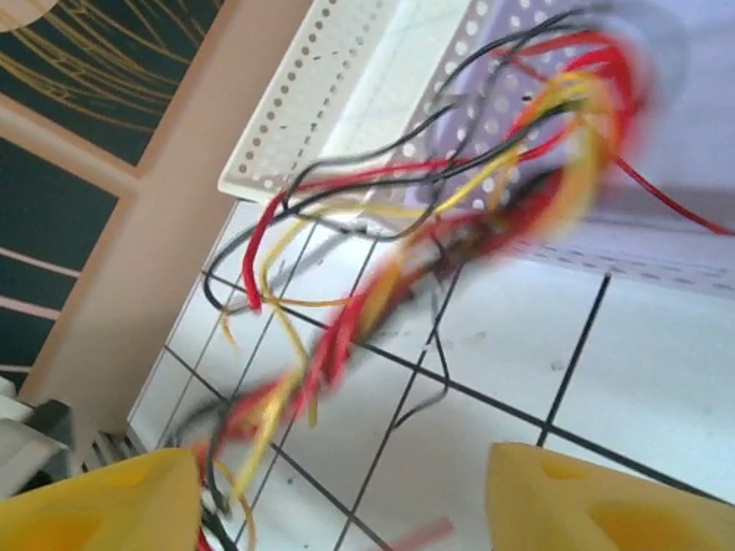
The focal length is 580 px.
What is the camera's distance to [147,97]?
2.319 feet

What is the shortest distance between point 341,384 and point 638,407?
20.8 cm

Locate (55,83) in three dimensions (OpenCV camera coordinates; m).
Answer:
(-0.364, -0.224, 0.645)

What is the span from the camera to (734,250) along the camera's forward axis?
0.188 m

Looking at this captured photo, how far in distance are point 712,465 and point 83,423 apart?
697 mm

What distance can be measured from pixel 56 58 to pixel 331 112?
0.339 meters

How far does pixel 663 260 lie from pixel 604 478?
0.495 feet

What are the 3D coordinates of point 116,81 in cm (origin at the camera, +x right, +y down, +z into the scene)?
(-30.7, -23.8, 68.4)

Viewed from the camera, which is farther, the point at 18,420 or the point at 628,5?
the point at 628,5

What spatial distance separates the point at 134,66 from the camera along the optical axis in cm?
69.3

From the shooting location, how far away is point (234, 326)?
57.6 centimetres

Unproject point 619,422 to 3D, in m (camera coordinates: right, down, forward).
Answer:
(0.113, 0.066, 0.270)

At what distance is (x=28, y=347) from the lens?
2.183ft

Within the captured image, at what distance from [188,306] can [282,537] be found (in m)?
0.353

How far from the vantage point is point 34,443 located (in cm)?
16.4

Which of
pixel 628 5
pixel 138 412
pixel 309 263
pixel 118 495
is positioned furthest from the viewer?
pixel 138 412

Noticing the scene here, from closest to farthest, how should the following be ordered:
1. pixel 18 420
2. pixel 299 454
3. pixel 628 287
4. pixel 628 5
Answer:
pixel 18 420
pixel 628 287
pixel 628 5
pixel 299 454

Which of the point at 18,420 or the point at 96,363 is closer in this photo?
the point at 18,420

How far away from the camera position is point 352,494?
370 mm

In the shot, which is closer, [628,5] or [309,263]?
[628,5]

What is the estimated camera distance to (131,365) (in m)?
0.738

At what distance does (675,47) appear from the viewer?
329 mm

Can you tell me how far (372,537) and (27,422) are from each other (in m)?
0.231
